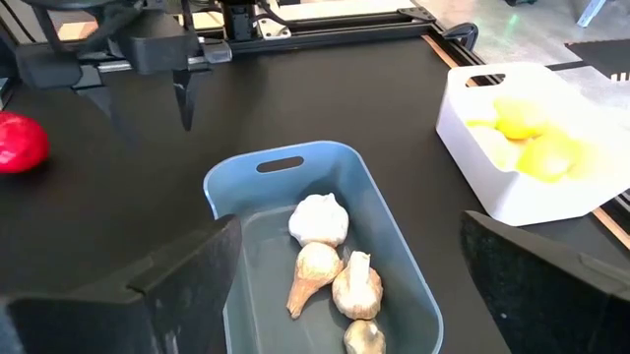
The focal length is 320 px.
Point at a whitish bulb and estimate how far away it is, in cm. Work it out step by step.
Location: (318, 221)
Opposite edges: (289, 219), (347, 219)
Span in the image = 347 − 289 = 58 px
Physical span ≈ 5.6 cm
Distance = focal length × physical span / span in the image = 320 × 5.6 / 58 = 30.9 cm
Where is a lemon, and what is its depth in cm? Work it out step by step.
Location: (522, 122)
Opposite edges: (520, 98), (520, 139)
Span in the image = 139 − 98 = 41 px
Physical span ≈ 5.5 cm
Distance = focal length × physical span / span in the image = 320 × 5.5 / 41 = 42.9 cm
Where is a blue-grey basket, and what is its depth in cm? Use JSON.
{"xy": [254, 195], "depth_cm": 33.2}
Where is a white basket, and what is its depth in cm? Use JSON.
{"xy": [522, 201], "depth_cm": 31.8}
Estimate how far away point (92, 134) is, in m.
0.433
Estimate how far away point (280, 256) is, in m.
0.316
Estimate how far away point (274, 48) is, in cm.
58.7
